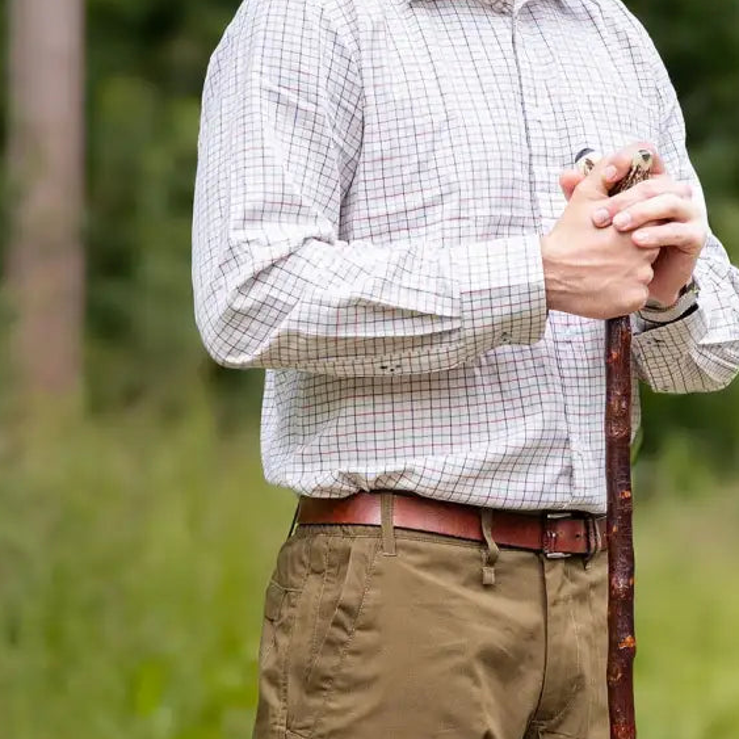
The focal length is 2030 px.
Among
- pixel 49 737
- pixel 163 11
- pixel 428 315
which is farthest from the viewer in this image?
pixel 163 11

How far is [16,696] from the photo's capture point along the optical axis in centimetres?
496

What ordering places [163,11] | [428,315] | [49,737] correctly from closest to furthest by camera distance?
[428,315] → [49,737] → [163,11]

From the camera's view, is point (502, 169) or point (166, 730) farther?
point (166, 730)

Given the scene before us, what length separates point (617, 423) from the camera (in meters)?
2.42

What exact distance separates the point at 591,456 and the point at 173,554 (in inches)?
137

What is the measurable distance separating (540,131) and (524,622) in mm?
601

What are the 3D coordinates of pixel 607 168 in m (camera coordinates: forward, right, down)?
(2.28, 0.27, -0.23)

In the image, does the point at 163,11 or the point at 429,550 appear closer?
the point at 429,550

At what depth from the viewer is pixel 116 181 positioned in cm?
913

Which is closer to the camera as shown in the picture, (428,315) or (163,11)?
(428,315)

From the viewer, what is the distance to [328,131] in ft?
7.88

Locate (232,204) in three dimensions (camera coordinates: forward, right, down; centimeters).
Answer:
(234, -16, -19)

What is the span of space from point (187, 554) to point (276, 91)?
3647mm

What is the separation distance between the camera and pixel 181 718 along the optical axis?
5.32 m

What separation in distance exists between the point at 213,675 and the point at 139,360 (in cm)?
345

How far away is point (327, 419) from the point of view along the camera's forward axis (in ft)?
8.06

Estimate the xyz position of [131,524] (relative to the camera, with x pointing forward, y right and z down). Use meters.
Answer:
(5.88, -0.68, 0.44)

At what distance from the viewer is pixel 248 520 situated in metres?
6.27

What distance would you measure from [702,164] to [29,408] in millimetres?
3000

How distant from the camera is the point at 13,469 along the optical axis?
5.87 m

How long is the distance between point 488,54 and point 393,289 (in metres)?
0.41

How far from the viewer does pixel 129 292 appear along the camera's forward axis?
8.92 m
